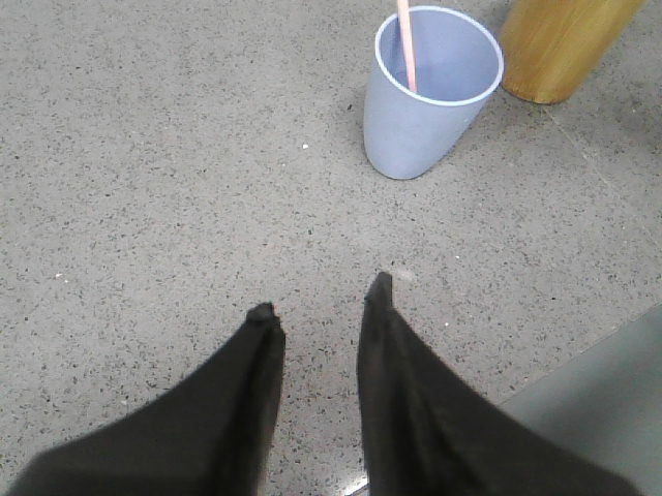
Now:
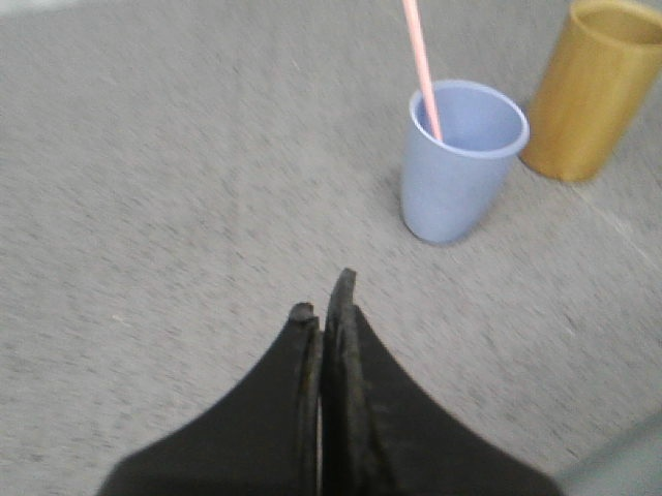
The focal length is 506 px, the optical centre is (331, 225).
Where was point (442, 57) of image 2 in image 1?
out of view
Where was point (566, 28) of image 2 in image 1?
out of view
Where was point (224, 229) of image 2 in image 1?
[171, 169]
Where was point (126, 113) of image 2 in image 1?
[50, 26]
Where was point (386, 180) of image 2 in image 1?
[348, 105]
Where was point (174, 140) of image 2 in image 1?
[108, 59]
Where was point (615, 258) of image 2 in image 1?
[579, 189]
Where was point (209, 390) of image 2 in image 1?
[163, 345]
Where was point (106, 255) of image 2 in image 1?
[42, 203]
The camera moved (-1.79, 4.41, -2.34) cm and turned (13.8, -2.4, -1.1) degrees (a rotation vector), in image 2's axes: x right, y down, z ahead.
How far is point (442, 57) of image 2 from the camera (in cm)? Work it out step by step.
Same point in image 1: out of view, so can't triangulate
Depth ~ 59.2 cm
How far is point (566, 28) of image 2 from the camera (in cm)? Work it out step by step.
Same point in image 1: out of view, so can't triangulate
Depth ~ 40.3 cm
